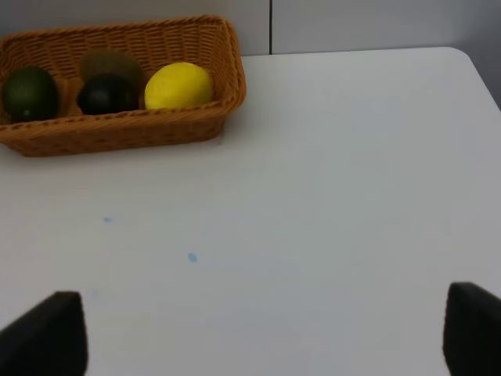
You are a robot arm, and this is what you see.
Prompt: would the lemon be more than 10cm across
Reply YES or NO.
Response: NO.

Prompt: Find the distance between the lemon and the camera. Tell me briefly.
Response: The range from the camera to the lemon is 51.7cm.

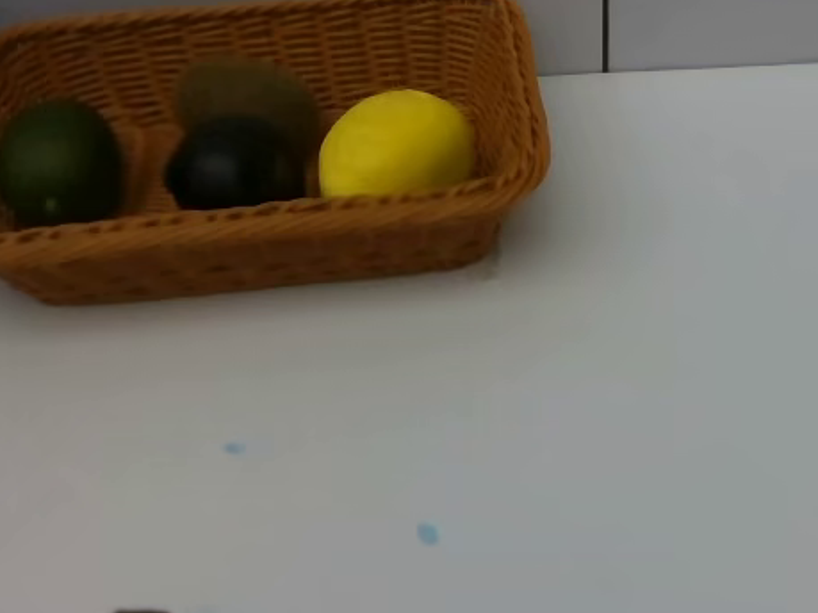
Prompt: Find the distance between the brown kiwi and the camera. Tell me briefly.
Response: The range from the camera to the brown kiwi is 58.4cm.

